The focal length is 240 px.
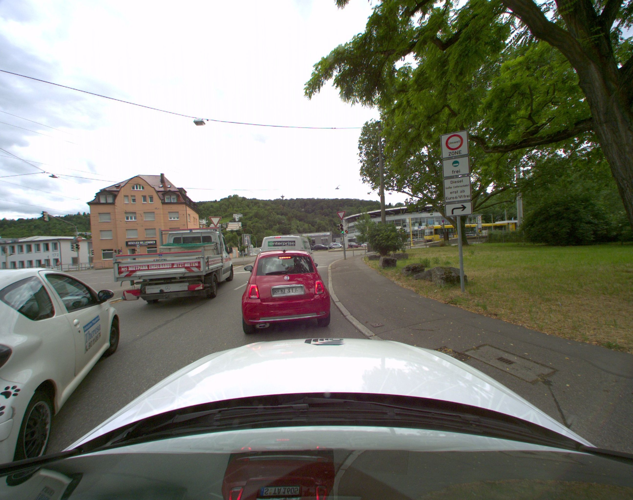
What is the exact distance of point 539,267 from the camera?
8027mm

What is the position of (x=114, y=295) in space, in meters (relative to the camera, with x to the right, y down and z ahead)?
(-2.92, 0.65, 3.35)

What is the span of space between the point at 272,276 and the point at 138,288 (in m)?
4.48

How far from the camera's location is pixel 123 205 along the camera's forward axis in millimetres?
44003

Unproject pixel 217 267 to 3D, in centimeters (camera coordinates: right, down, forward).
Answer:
(-351, 64, 805)

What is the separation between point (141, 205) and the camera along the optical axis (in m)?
44.8

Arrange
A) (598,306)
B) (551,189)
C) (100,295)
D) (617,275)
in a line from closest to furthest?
(100,295), (598,306), (617,275), (551,189)

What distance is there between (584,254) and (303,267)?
45.1 ft

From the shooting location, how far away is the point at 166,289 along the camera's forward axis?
6493 mm

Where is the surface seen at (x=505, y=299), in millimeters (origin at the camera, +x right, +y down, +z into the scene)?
(3865, 1055, 4968)

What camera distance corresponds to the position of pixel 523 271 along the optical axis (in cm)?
756

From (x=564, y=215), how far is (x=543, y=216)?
137 cm

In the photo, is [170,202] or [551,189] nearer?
[551,189]

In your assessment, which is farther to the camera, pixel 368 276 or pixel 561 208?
pixel 561 208

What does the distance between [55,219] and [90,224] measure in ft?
77.4

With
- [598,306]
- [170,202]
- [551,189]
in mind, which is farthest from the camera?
[170,202]

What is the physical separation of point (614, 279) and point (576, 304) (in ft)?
8.71

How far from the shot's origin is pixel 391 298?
6.03 m

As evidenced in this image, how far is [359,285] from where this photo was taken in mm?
8196

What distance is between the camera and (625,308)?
3.93m

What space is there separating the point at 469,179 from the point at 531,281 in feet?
10.5

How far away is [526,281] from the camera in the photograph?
242 inches
